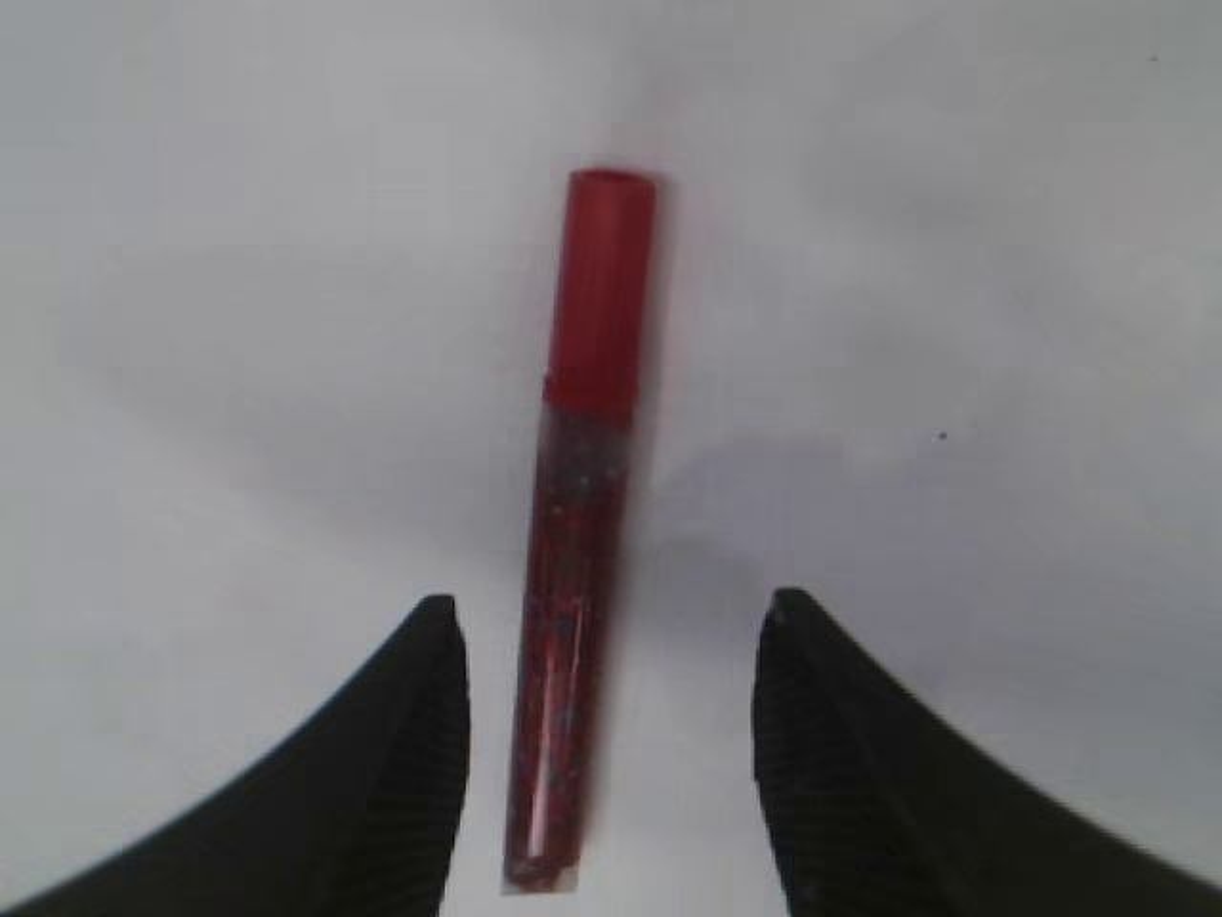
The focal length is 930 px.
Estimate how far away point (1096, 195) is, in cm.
12.3
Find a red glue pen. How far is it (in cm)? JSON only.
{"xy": [608, 224], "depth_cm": 12.3}
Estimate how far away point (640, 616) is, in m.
0.156
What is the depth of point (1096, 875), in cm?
6.2
